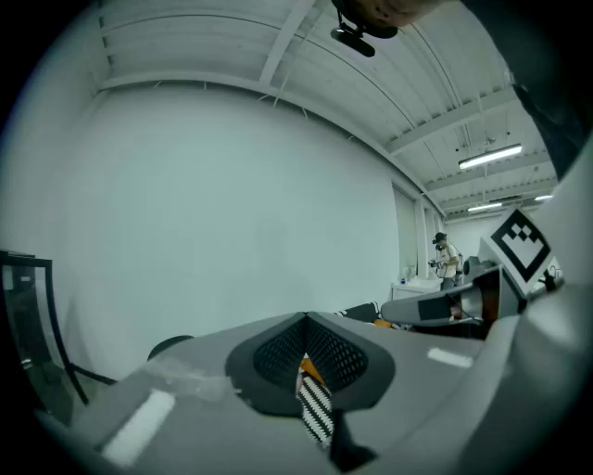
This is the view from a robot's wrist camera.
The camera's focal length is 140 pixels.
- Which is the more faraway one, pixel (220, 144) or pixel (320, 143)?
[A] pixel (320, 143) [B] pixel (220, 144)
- A
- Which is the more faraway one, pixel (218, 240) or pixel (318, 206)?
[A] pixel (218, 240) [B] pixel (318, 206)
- B
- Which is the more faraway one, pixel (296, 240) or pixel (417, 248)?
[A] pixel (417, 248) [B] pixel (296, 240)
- A
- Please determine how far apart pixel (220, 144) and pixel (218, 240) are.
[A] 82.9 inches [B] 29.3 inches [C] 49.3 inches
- B
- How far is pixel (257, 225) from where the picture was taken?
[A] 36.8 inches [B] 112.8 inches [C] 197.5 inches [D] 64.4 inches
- A
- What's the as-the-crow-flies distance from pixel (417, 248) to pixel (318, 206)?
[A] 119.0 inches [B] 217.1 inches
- A
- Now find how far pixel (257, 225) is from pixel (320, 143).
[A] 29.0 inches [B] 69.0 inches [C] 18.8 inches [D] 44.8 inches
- D
